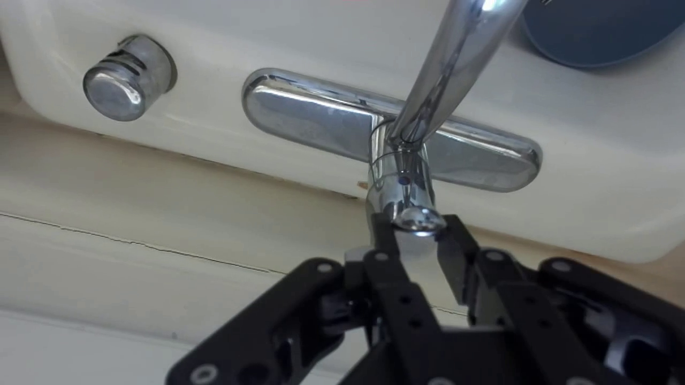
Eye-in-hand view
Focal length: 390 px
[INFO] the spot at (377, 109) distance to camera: 311 millimeters.
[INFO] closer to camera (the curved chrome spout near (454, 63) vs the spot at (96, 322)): The curved chrome spout near (454, 63).
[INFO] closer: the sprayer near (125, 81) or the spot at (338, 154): The sprayer near (125, 81).
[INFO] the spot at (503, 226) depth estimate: 384 millimeters.
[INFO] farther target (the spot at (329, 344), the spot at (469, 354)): The spot at (329, 344).
